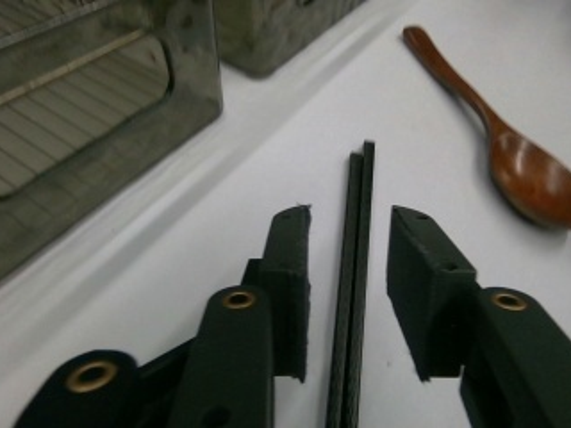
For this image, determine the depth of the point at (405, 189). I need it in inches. Maybe 7.6 in.
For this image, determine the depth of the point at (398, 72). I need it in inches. Maybe 9.9 in.
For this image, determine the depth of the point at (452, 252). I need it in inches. Maybe 3.1 in.
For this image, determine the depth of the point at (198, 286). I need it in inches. Maybe 6.3 in.
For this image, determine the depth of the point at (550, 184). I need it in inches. Maybe 7.1 in.
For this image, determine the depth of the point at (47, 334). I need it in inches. Maybe 5.8 in.
